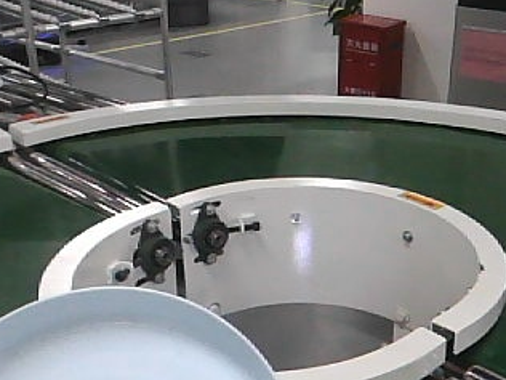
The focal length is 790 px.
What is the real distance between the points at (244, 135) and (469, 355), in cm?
100.8
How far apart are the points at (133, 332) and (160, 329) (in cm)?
1.3
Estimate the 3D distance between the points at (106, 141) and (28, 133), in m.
0.167
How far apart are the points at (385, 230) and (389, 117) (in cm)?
54.8
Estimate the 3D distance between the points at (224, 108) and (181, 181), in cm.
40.0
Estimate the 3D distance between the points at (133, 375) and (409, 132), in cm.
149.1
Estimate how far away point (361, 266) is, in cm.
136.7
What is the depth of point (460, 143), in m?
1.746
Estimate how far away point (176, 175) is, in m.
1.495
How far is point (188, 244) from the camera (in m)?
1.295
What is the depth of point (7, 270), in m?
1.152
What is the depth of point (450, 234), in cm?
120.1
